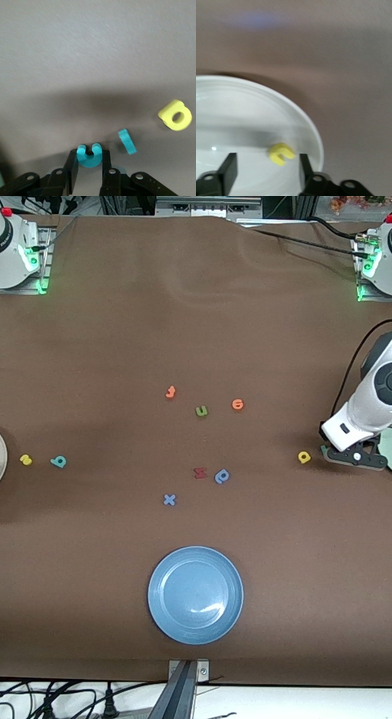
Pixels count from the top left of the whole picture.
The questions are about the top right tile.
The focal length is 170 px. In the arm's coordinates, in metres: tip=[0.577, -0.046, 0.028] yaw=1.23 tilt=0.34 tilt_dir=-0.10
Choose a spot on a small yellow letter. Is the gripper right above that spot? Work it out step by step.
Small yellow letter: at (281, 154)
Spot straight below the gripper: (267, 143)
Gap right in the image ≈ 0.016 m
Gap up in the image ≈ -0.017 m
Image right, in the arm's axes = (cos(yaw), sin(yaw)) = (cos(1.23), sin(1.23)) = (0.334, 0.942)
Image up, in the arm's axes = (-sin(yaw), cos(yaw)) = (-0.942, 0.334)
Move = gap right × image right + gap up × image up = 0.016 × (0.334, 0.942) + (-0.017) × (-0.942, 0.334) = (0.021, 0.009) m
New position = tip + move = (0.577, -0.046) + (0.021, 0.009) = (0.598, -0.037) m
Distance to move = √(0.021² + 0.009²) = 0.023 m
Lined up (within 0.02 m)? 0.023 ≥ 0.02, so no
